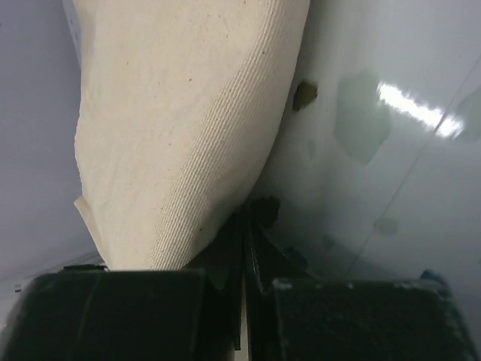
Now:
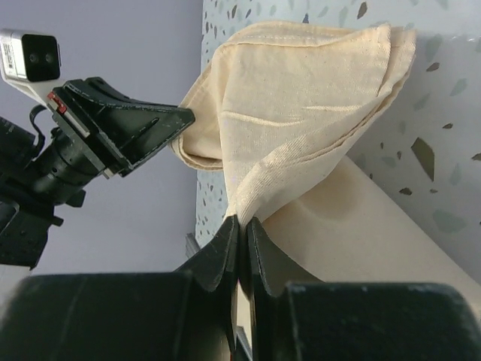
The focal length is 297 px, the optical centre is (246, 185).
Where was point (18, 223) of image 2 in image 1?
out of view
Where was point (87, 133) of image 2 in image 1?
out of view
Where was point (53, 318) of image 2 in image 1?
on the gripper
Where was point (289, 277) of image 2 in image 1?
on the gripper
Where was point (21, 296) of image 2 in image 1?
on the gripper
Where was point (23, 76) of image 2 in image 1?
out of view
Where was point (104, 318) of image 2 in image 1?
on the gripper
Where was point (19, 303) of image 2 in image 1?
on the gripper
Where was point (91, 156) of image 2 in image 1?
out of view
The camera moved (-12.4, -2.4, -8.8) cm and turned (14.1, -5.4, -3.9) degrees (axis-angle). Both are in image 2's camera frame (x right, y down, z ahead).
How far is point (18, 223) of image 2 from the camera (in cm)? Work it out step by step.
In image 1: out of view, so can't triangulate
Estimated depth: about 31.3 cm
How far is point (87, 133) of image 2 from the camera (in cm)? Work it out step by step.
In image 1: out of view, so can't triangulate
Estimated depth: about 27.6 cm
